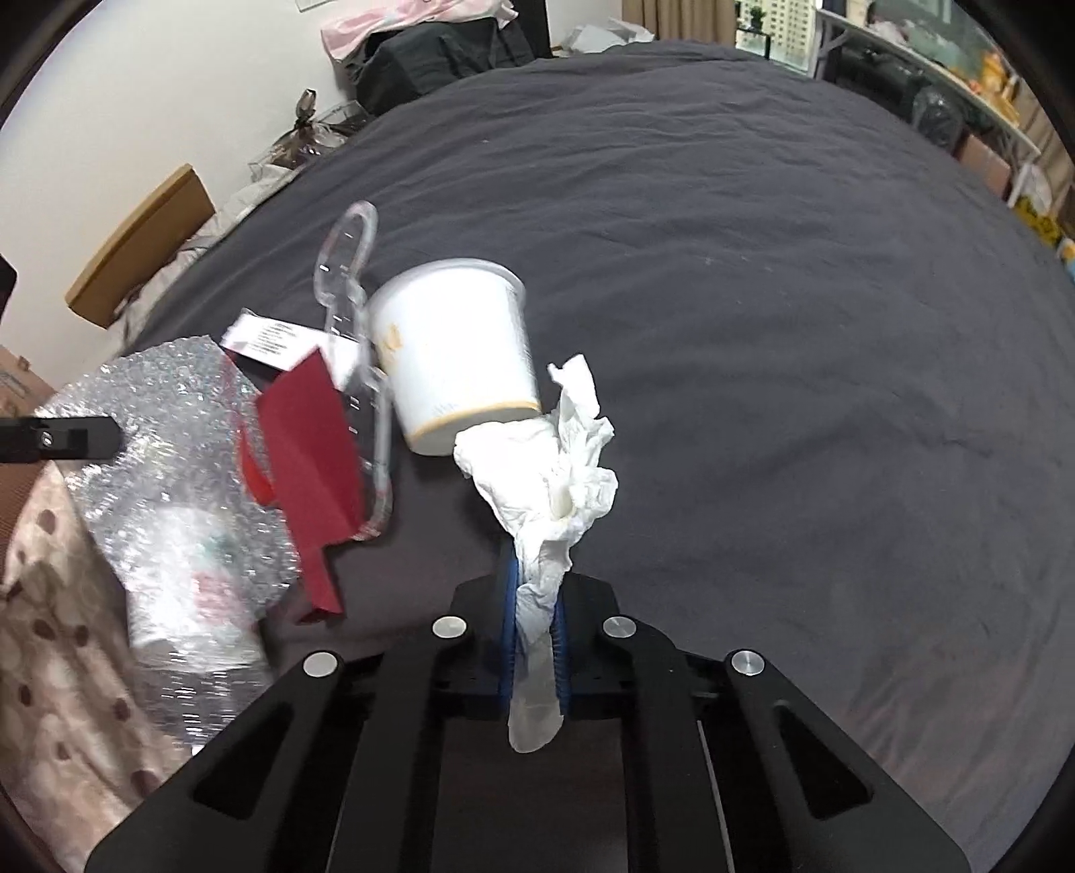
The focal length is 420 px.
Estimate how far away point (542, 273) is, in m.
0.216
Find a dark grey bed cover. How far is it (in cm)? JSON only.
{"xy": [826, 340], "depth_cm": 17.7}
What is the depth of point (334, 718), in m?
0.055
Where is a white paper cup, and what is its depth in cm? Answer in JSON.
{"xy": [445, 322], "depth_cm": 13.7}
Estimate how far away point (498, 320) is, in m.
0.144
